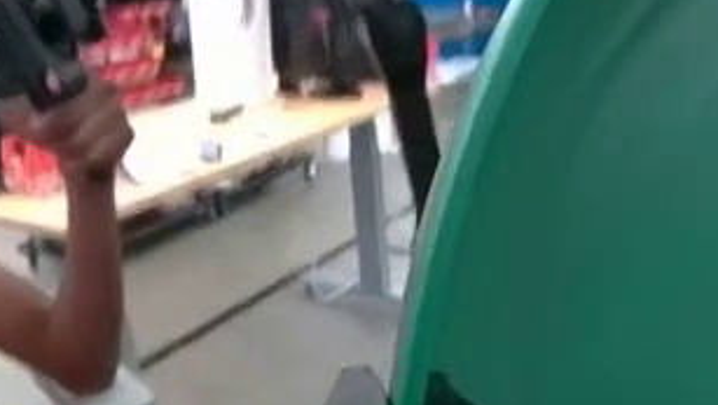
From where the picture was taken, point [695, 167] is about 131 millimeters away.
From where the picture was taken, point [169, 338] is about 2658 millimeters away.
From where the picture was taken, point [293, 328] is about 2687 millimeters away.
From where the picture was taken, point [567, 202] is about 125 millimeters away.
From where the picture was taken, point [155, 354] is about 2567 millimeters away.
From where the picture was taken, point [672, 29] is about 126 millimeters away.
